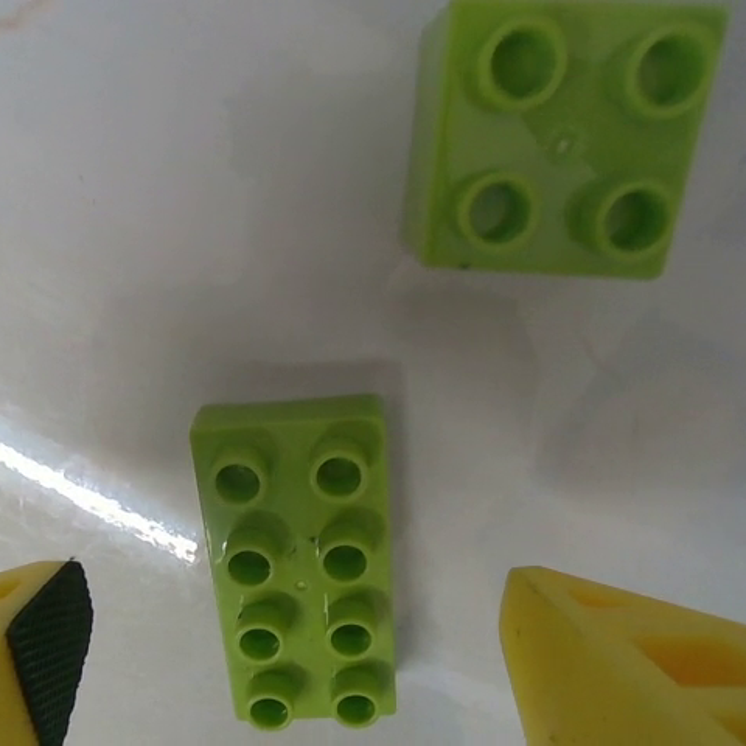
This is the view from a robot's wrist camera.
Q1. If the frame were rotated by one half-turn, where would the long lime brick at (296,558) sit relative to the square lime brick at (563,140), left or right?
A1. Right

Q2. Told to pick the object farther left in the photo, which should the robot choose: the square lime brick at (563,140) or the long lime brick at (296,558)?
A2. The long lime brick

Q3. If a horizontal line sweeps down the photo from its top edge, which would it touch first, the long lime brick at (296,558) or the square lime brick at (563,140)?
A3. The square lime brick

